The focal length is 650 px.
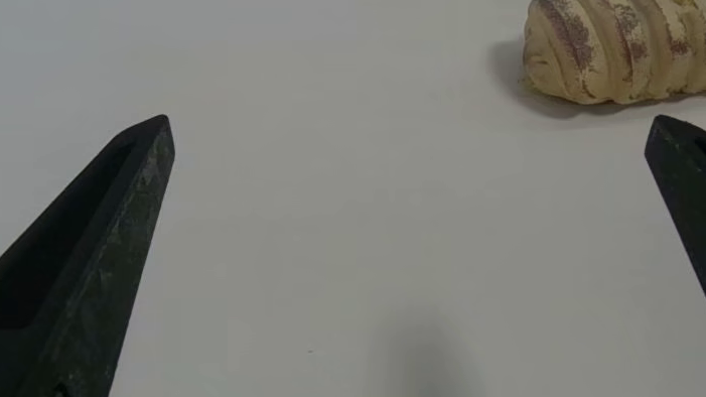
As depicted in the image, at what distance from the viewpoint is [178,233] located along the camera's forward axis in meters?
0.244

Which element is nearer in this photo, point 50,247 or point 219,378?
point 50,247

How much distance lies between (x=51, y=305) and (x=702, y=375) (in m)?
0.177

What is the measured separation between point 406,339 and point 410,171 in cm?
7.6

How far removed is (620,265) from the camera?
21.5 cm

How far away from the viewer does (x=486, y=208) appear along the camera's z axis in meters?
0.239

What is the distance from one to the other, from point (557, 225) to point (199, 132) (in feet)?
0.514

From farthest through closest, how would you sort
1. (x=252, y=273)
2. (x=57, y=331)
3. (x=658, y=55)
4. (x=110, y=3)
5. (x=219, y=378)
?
(x=110, y=3), (x=658, y=55), (x=252, y=273), (x=219, y=378), (x=57, y=331)

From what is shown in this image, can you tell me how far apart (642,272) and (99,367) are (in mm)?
178

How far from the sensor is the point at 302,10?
0.359m

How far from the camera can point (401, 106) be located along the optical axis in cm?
28.8

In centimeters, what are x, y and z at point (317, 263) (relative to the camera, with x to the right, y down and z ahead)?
(-1.2, 2.2, 22.8)

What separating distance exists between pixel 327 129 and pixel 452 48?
0.275 ft

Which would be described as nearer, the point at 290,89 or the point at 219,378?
the point at 219,378

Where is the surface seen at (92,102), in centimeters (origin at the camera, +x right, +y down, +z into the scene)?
(-12.7, -4.7, 31.3)

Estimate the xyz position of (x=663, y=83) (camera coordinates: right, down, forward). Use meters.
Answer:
(0.126, -0.047, 0.260)

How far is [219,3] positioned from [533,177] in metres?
0.221

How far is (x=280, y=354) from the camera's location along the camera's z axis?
0.204 meters

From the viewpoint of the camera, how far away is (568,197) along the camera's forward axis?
0.240m

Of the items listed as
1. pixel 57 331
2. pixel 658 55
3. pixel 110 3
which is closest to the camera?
pixel 57 331

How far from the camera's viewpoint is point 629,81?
256 mm

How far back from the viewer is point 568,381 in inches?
7.42

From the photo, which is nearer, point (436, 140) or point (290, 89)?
point (436, 140)
